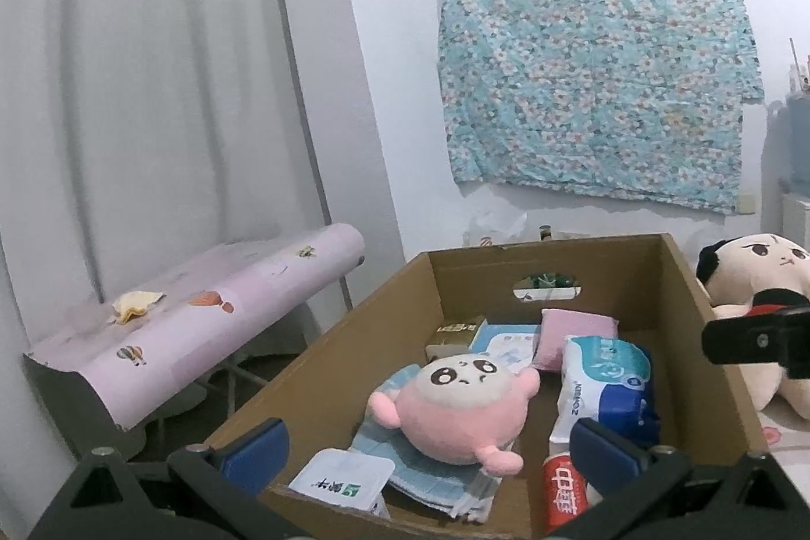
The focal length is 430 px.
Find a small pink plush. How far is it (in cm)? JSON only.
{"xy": [462, 408], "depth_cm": 28.2}
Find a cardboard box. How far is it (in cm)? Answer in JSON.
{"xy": [634, 279], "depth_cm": 42.6}
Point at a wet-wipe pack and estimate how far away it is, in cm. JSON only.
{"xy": [605, 374], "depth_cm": 29.9}
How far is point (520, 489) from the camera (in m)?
0.28
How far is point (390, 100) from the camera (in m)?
1.37
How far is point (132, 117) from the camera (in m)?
0.94
